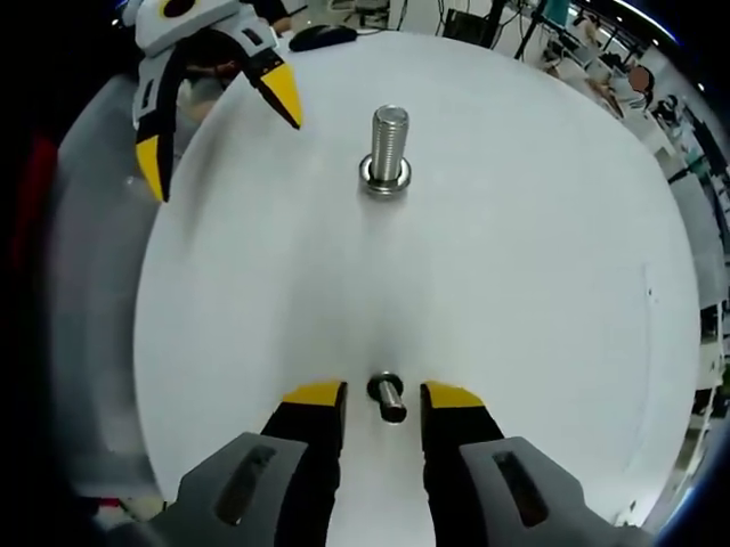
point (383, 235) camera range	16 centimeters
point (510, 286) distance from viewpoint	15 centimeters
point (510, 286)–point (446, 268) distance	5 centimeters
